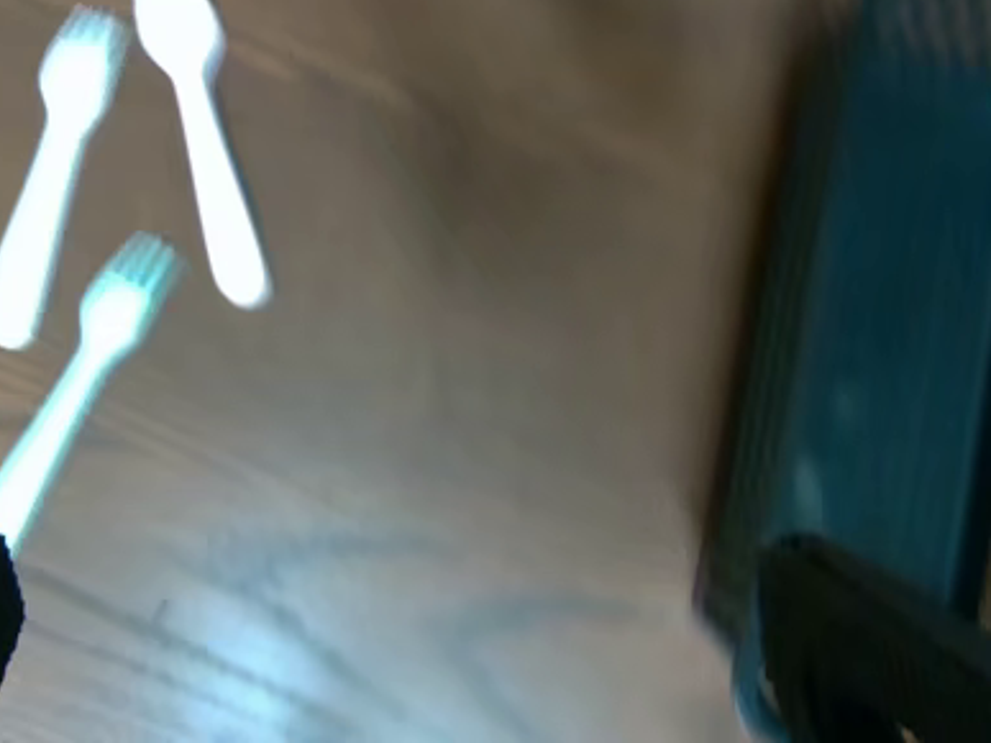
1. Which way should the gripper move sideways to bump into the white fork at (83, 60), left or right, from the camera's view?
left
2. Would moving the gripper right in the camera's view bring it closer to the white spoon at (180, 34)?
no
3. Because of the white fork at (83, 60), which side of the frame is the safe lane, left or right?
right
